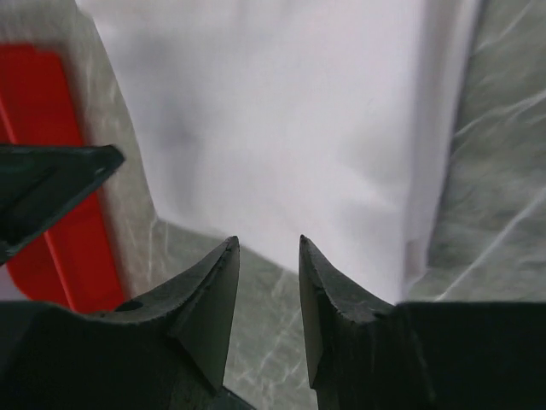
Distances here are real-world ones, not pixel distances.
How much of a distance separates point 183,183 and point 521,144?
0.920ft

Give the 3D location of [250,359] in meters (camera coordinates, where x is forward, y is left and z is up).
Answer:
(0.387, 0.034, -0.180)

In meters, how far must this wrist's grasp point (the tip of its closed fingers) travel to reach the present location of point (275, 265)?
0.159

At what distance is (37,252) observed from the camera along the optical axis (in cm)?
66.2

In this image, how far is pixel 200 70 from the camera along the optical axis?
0.273 m

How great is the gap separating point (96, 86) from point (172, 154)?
0.134 meters

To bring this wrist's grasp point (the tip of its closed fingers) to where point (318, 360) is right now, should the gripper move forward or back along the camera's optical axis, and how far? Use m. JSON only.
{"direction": "back", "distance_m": 0.072}

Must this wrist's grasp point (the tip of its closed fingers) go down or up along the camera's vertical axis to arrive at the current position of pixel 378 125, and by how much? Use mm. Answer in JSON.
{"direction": "up", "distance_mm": 66}

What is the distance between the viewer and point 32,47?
1.354ft

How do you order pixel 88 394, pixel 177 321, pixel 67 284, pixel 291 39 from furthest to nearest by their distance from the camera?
pixel 67 284, pixel 291 39, pixel 177 321, pixel 88 394

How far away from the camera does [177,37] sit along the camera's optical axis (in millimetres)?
275

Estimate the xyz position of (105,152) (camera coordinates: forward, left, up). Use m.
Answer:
(0.214, 0.112, 0.033)

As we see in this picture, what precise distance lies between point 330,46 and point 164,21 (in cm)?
15.7

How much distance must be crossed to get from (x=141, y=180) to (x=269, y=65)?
0.748 ft

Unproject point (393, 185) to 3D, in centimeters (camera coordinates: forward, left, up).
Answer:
(21.3, -7.2, 1.1)

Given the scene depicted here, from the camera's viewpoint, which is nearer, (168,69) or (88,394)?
(88,394)

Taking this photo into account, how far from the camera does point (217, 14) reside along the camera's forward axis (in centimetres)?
24.4

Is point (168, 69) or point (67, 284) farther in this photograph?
point (67, 284)

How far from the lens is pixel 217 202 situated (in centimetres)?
32.0

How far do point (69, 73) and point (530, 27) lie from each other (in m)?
0.447

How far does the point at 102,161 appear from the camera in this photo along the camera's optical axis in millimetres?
214

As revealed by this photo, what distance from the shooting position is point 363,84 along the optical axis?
201mm

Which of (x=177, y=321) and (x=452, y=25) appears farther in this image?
(x=452, y=25)

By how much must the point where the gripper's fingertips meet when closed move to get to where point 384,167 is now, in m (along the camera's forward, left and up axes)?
(0.063, -0.071, 0.041)

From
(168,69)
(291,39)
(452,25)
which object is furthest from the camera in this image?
(168,69)

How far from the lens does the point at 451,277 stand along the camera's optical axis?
21.2cm

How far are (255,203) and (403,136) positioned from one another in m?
0.138
